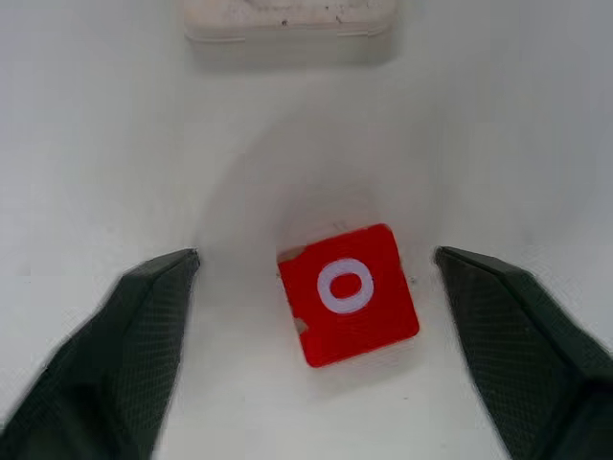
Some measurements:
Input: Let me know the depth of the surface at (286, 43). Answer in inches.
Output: 3.8 in
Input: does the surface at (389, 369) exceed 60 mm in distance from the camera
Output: Yes
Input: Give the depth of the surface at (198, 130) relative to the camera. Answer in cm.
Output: 10.1 cm
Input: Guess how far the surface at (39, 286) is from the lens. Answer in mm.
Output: 101 mm
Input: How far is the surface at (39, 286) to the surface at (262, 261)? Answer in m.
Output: 0.060 m
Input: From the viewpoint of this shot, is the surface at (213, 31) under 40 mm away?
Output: No
